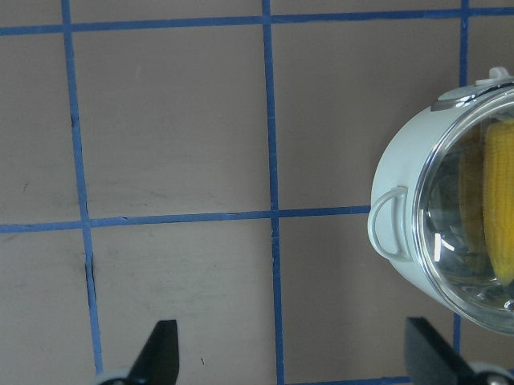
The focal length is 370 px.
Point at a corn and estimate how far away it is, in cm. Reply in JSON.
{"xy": [499, 150], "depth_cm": 38.7}
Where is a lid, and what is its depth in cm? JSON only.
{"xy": [463, 214], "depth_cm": 42.7}
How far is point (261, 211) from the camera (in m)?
0.47
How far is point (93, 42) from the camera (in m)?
0.45
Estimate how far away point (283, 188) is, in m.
0.47
